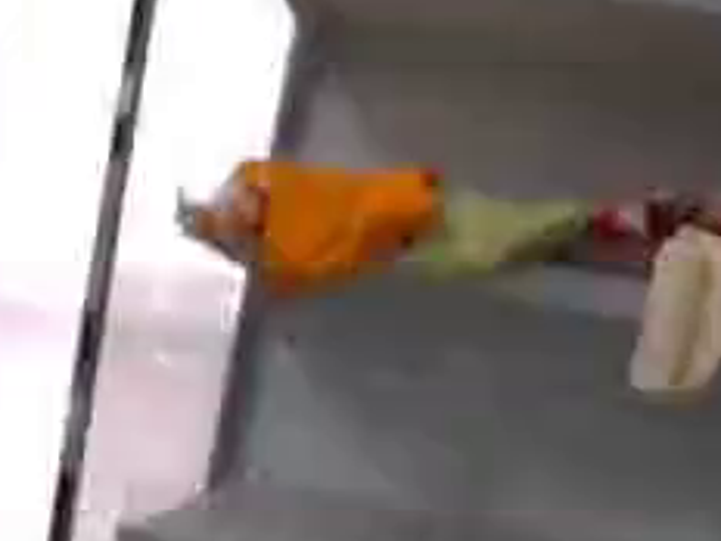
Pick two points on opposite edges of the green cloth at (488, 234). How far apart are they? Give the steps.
Real span ≈ 16.2 cm
Endpoints: (427, 234), (576, 234)
Span in pixels = 576 - 427 = 149 px
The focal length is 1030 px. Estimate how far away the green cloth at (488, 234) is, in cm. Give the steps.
Depth = focal length × real span / span in pixels = 1030 × 16.2 / 149 = 112.0 cm
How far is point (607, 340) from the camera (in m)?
1.46
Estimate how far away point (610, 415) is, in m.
1.47
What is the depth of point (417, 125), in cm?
148.7
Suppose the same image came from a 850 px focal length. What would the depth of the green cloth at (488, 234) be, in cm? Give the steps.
Depth = focal length × real span / span in pixels = 850 × 16.2 / 149 = 92.4 cm
